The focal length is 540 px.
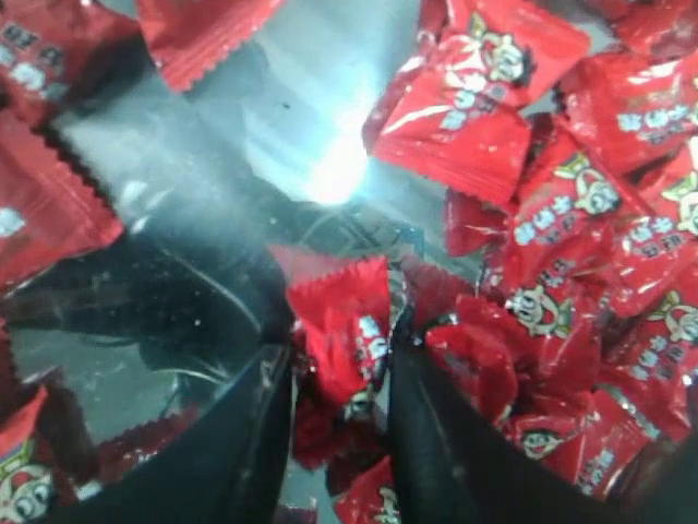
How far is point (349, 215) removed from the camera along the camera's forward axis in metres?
0.125

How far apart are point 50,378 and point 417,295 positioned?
0.265 ft

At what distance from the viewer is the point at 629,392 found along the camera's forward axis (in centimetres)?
13.6

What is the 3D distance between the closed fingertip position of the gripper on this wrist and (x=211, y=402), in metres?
0.031

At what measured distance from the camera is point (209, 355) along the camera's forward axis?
121mm

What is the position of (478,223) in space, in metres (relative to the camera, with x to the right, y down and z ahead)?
(0.030, -0.004, 0.124)

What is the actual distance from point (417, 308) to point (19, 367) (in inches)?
3.34

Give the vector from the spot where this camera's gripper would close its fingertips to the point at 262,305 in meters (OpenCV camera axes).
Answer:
(-0.019, -0.018, 0.001)

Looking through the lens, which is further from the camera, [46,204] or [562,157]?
[562,157]

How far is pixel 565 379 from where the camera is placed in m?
0.123

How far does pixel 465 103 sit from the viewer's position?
102mm

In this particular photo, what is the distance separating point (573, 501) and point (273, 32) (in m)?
0.091

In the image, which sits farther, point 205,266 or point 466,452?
point 205,266

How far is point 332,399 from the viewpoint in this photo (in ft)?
0.352

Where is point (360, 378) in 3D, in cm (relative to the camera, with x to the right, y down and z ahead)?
(0.3, 2.7, 10.6)

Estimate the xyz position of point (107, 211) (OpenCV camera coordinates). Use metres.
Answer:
(-0.045, -0.006, 0.101)

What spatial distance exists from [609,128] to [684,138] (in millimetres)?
16

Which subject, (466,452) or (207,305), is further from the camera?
(207,305)

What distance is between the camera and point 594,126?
11.8cm

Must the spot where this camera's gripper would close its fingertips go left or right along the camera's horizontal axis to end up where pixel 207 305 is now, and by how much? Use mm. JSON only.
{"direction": "left", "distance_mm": 30}

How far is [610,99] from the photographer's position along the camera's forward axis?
0.115 meters

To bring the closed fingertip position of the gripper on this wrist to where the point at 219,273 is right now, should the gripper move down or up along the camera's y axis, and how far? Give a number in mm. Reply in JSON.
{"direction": "up", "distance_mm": 25}

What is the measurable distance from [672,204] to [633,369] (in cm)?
4.3

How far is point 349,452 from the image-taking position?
0.116 meters

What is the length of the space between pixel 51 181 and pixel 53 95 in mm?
15
